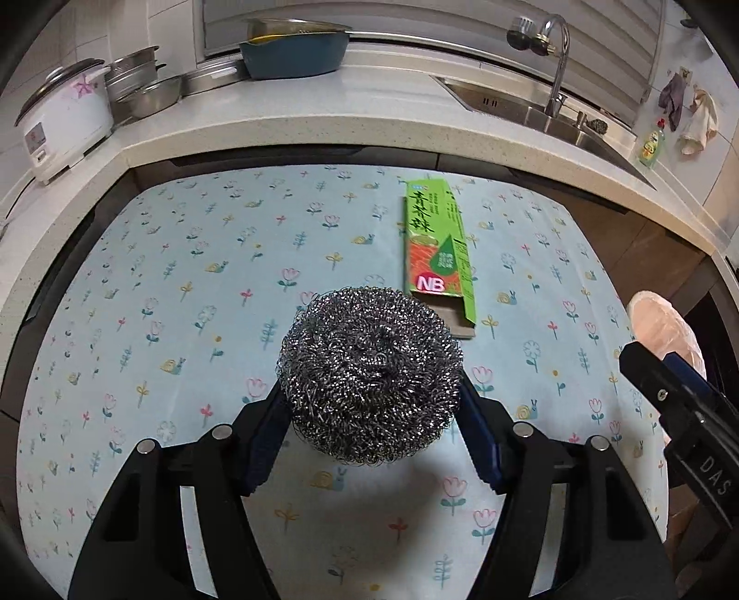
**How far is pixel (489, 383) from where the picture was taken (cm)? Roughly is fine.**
The estimated depth of pixel (489, 383) from the camera is 18 centimeters.

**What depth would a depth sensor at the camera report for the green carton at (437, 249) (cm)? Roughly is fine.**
The green carton at (437, 249) appears at a camera distance of 22 centimeters.

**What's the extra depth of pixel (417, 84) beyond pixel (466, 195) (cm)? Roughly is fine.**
Seen from the camera, pixel (417, 84) lies further off than pixel (466, 195) by about 16 centimeters.

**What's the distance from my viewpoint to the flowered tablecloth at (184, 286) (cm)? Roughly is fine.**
The image puts the flowered tablecloth at (184, 286) at a depth of 21 centimeters.

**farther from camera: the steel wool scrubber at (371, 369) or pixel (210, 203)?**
In terms of distance to the camera, between the steel wool scrubber at (371, 369) and pixel (210, 203) the larger belongs to pixel (210, 203).

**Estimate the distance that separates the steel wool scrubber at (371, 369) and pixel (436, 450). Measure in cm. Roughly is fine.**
The steel wool scrubber at (371, 369) and pixel (436, 450) sit about 9 centimeters from each other.

